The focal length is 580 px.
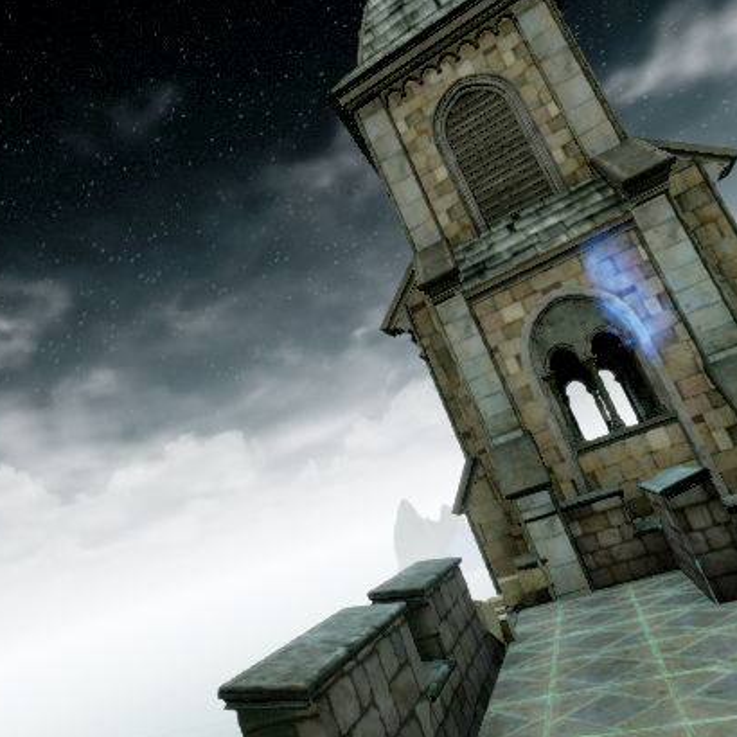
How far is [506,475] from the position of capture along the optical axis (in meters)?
12.0

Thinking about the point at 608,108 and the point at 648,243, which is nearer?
the point at 648,243

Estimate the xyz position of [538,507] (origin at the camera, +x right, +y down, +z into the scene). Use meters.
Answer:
(3.28, 2.83, 11.76)

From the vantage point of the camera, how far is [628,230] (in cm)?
1258

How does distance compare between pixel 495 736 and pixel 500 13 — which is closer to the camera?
pixel 495 736

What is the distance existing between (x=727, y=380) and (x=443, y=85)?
30.7 ft

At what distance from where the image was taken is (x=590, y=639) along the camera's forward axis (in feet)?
27.2

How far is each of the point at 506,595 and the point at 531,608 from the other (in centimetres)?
57

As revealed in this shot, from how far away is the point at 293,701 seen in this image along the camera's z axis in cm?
345

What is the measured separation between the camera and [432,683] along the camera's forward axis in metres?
5.54

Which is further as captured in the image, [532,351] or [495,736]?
[532,351]

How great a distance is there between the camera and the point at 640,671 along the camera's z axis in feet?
21.5

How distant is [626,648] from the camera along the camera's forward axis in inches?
294

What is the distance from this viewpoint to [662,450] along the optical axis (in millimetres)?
11781

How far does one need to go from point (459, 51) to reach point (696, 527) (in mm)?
12222

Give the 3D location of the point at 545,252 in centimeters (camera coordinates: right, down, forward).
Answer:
(356, -232, 1289)

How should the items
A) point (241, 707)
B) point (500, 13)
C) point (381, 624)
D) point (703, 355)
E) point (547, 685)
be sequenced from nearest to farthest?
1. point (241, 707)
2. point (381, 624)
3. point (547, 685)
4. point (703, 355)
5. point (500, 13)

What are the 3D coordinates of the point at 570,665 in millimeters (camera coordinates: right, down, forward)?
(2528, 3822, 7397)

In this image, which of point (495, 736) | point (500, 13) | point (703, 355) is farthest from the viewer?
point (500, 13)

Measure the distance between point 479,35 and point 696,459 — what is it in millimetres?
10854

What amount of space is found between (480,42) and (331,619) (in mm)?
14398

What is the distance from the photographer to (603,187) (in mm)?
13324

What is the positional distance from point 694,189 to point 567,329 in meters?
3.73
